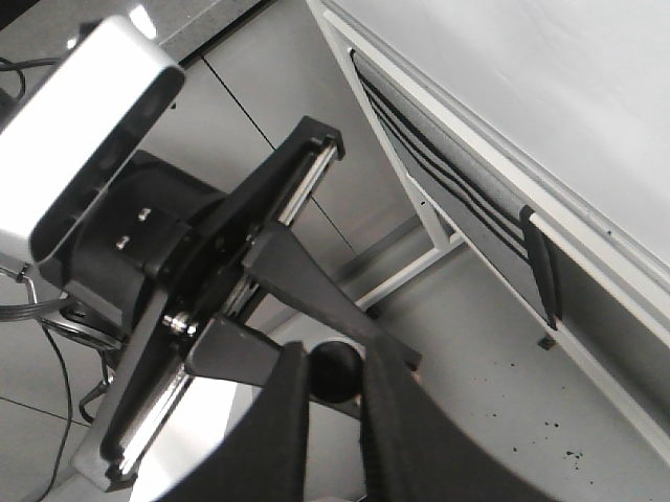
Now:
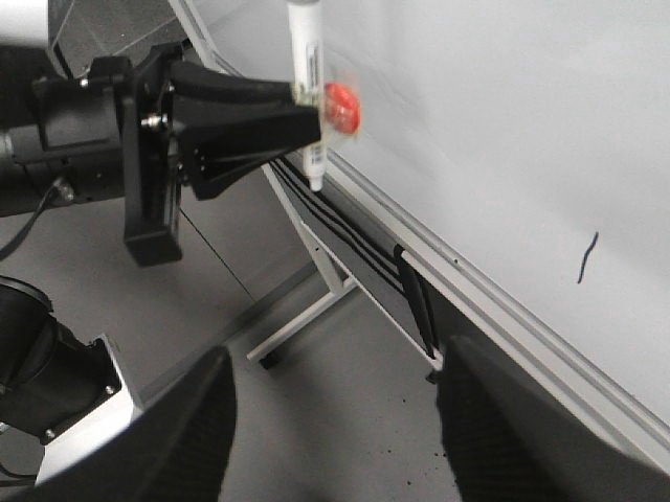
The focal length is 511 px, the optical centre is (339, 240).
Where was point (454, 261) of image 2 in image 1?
[607, 233]
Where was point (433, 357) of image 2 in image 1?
[555, 327]
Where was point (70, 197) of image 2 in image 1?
moved
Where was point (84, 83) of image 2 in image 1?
moved
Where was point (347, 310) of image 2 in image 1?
[452, 266]
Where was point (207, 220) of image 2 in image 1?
hidden
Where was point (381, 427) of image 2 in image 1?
[486, 389]
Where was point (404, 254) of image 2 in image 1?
[533, 217]
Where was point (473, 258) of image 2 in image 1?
[637, 232]
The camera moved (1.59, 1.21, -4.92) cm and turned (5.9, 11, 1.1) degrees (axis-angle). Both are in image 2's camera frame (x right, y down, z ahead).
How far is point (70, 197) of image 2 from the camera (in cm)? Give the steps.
In image 1: it moved, so can't triangulate
Estimated depth ≈ 25.4 cm
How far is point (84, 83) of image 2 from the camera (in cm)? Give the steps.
In image 1: it moved, so can't triangulate
Estimated depth ≈ 23.6 cm
